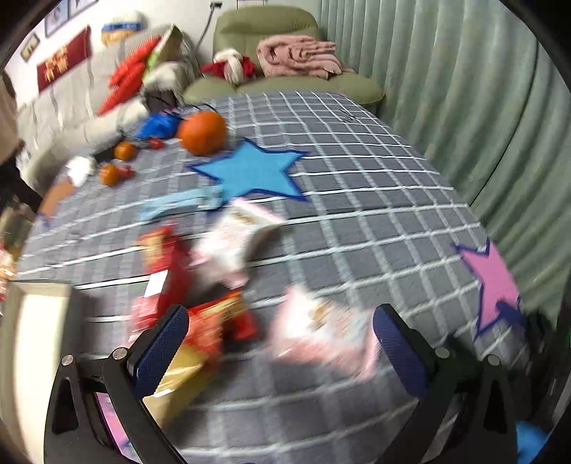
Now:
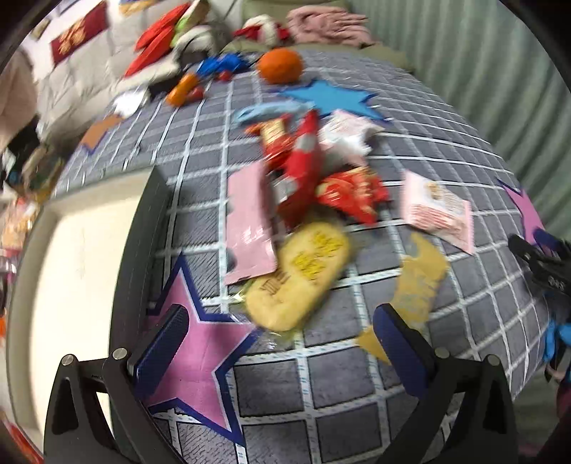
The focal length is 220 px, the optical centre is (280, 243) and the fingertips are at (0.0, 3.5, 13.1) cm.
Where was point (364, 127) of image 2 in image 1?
[250, 231]
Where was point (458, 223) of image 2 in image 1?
[345, 352]
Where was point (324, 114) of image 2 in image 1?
[228, 199]
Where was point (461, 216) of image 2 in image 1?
[355, 341]
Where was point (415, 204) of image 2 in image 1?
[290, 338]
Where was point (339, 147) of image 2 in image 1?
[213, 266]
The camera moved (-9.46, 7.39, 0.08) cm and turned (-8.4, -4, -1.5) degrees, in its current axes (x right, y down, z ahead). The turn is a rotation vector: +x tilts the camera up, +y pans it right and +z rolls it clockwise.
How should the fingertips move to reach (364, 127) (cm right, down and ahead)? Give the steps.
In image 1: (250, 231)
Lens distortion: too large to triangulate
Depth by eye: about 18.7 cm
Right of the camera: about 8.5 cm
Down from the camera: about -11.7 cm
From the fingertips = (right, down, depth) - fingertips = (8.5, -11.7, 18.7) - (0.0, 3.5, 13.1) = (8.5, -15.2, 5.6) cm
Between the fingers? no
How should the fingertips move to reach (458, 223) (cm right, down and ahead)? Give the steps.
In image 1: (345, 352)
Lens distortion: too large to triangulate
Depth by eye: about 14.2 cm
Right of the camera: about 15.2 cm
Down from the camera: about -1.7 cm
From the fingertips = (right, down, depth) - fingertips = (15.2, -1.7, 14.2) - (0.0, 3.5, 13.1) = (15.2, -5.2, 1.1) cm
Between the fingers? no
